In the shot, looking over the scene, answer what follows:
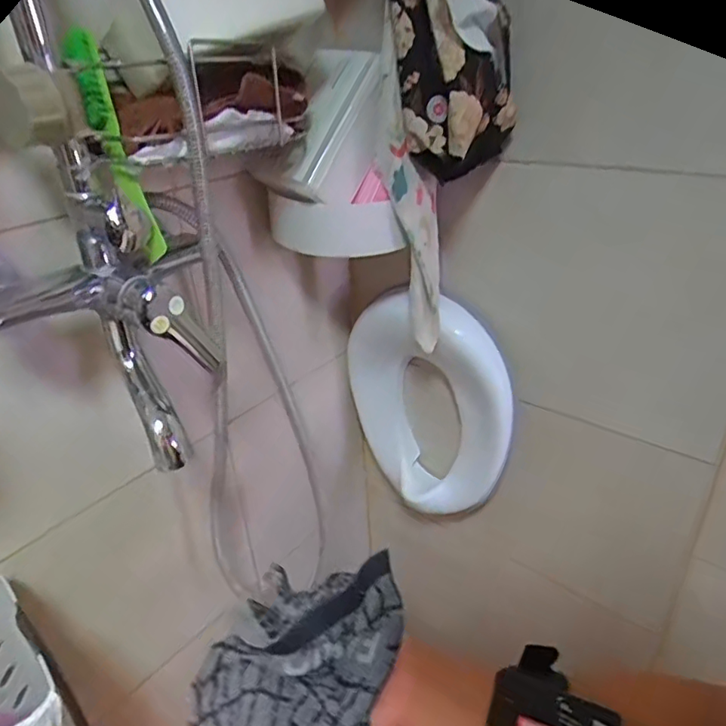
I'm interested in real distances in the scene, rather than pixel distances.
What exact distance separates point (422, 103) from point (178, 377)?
367mm

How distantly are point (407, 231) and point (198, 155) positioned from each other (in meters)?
0.224

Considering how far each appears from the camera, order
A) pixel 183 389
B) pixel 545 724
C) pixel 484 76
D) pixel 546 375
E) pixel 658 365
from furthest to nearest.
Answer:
pixel 546 375 → pixel 658 365 → pixel 183 389 → pixel 484 76 → pixel 545 724

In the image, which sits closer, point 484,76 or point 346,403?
point 484,76

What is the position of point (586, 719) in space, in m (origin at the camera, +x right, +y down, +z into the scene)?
(0.121, 0.194, 0.305)

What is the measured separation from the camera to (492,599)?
84.3 centimetres

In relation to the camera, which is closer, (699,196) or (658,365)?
(699,196)

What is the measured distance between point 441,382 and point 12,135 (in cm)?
51.8

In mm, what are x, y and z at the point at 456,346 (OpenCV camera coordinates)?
(110, -20, 658)

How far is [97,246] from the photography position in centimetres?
43.7

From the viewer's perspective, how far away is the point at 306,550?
79.0cm

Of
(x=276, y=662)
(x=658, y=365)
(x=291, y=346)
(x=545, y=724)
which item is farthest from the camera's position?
(x=658, y=365)

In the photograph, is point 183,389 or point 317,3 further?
point 183,389

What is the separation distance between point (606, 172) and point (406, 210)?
17.8 cm

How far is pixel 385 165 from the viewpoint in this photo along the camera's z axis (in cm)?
52.4

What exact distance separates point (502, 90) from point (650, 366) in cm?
50.8

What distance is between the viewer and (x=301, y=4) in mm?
443

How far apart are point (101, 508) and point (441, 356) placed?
422 mm

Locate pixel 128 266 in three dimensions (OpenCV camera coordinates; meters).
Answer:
(-0.187, -0.077, 0.447)

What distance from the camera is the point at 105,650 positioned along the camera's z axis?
66.0 cm

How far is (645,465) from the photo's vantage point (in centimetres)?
74.2

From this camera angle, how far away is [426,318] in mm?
627

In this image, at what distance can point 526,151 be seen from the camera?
0.498m
